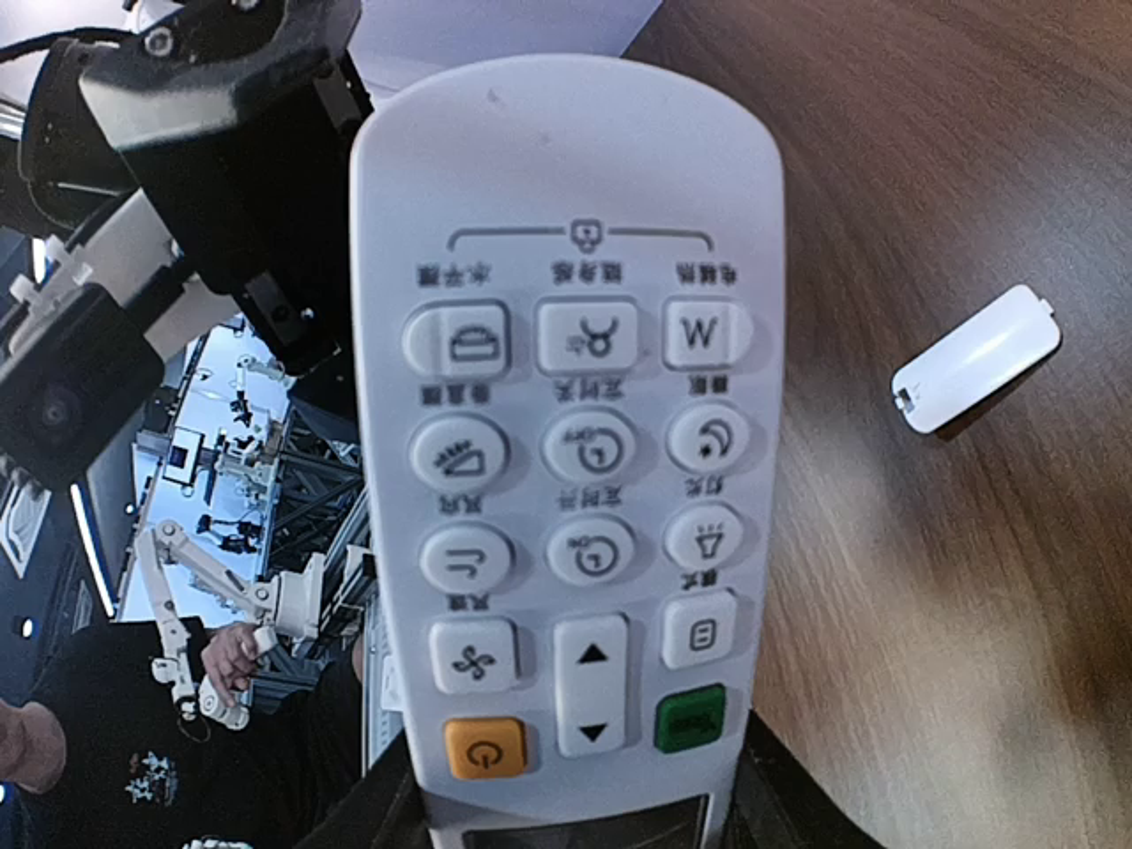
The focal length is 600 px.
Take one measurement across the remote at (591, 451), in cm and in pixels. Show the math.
Physical size ≈ 4.4 cm
Opposite edges: (364, 455), (774, 448)
Apparent size = √((774 - 364)² + (455 - 448)²) = 410 px
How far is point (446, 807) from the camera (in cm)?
6.6
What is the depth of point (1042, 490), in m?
0.140
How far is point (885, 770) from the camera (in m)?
0.155
